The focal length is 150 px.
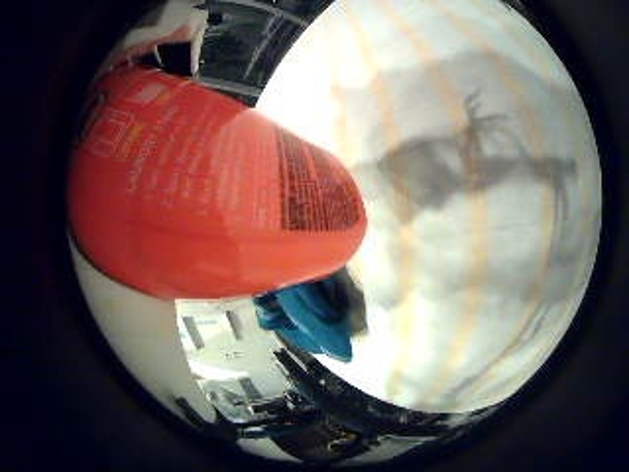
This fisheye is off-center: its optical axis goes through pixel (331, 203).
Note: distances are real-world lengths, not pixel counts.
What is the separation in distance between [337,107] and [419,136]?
0.443 feet

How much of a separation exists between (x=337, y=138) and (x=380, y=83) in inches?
3.61

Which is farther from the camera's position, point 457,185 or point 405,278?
point 405,278

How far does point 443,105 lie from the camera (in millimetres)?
103

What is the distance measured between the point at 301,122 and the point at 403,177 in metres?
0.232

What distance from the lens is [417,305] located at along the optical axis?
111 millimetres

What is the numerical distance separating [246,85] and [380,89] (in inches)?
88.83

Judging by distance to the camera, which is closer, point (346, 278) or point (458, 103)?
point (458, 103)

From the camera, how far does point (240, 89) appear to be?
150.7 centimetres

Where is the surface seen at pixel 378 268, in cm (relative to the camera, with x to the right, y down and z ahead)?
(4.7, 8.2, 14.8)

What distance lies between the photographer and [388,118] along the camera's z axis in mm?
145

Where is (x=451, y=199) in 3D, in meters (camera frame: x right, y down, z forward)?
(0.094, 0.005, 0.102)

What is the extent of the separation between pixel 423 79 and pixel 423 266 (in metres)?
0.182

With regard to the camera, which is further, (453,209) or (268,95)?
(268,95)

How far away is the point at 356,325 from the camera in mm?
161

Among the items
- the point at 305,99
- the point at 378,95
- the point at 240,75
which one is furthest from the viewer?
the point at 240,75

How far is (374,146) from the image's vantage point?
0.158m

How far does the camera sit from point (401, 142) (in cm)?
13.4

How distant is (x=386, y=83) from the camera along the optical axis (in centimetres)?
14.4

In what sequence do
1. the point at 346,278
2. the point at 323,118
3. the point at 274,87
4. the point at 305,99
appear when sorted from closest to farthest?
the point at 346,278 → the point at 323,118 → the point at 305,99 → the point at 274,87

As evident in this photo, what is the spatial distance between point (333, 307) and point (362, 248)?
0.245 feet

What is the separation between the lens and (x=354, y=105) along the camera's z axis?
0.179 meters

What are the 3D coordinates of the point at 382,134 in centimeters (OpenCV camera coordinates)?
(5.1, -6.3, 15.0)
